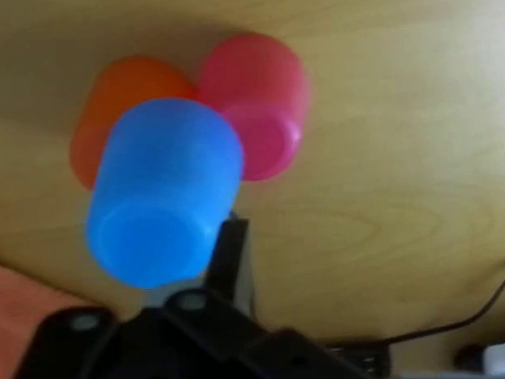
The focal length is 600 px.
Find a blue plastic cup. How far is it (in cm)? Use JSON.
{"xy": [173, 155], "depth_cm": 27.7}
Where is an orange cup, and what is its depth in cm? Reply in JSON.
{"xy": [137, 80], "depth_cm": 37.1}
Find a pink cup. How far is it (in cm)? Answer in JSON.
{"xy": [253, 86], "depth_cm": 33.5}
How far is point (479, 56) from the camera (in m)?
0.402
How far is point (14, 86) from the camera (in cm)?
40.4
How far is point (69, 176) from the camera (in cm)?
43.8
